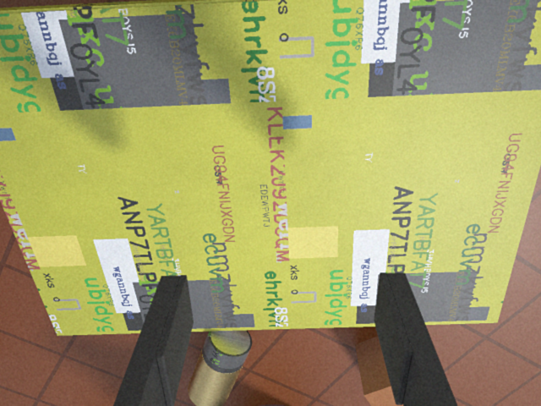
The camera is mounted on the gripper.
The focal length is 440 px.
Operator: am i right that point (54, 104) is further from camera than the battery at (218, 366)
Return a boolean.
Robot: False
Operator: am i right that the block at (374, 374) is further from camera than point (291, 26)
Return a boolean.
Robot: True
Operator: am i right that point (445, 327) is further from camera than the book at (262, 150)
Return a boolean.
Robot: True
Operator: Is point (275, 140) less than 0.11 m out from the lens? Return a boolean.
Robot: False
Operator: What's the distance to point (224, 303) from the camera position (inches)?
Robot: 9.5 in.
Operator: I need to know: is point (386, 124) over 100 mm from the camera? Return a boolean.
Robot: True
